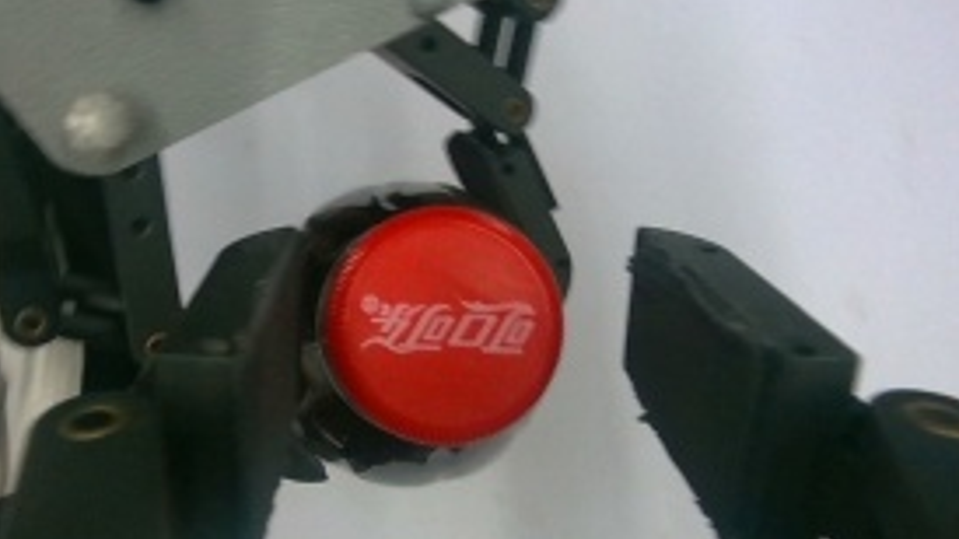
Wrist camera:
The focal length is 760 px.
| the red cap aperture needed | 1.2 inches |
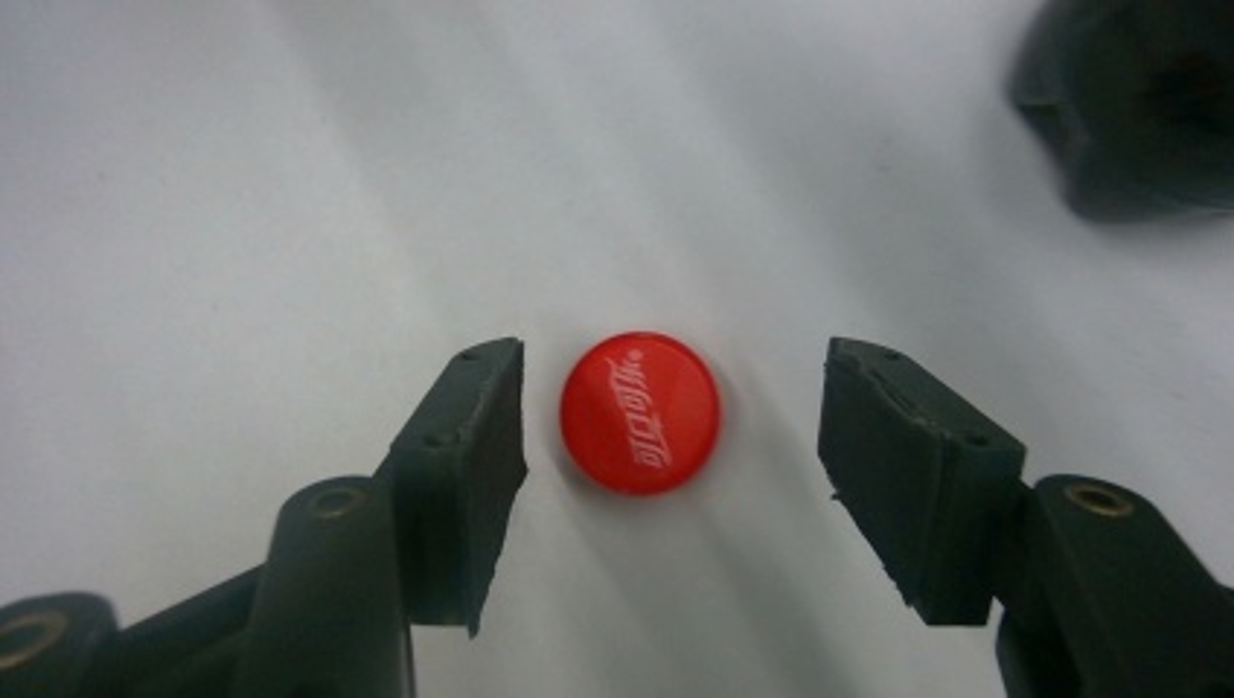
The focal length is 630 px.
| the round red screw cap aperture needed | 1.2 inches |
